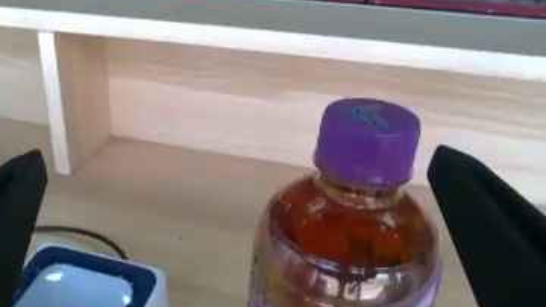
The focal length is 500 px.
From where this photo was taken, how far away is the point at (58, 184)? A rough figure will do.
Looks like 17 in.

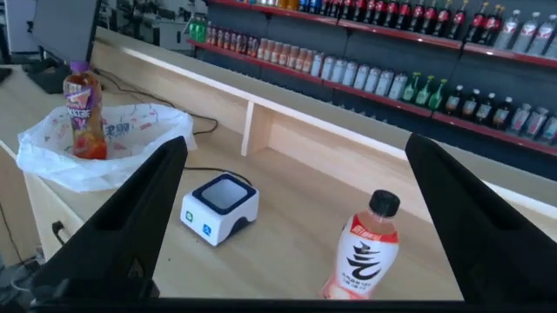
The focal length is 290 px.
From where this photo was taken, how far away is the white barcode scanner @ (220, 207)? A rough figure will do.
Looks like 16 in.

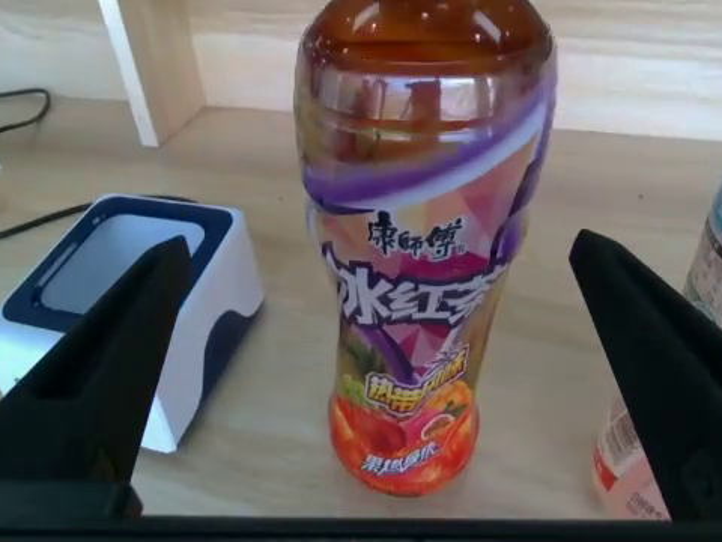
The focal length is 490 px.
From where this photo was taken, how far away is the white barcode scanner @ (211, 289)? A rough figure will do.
Looks like 9 in.

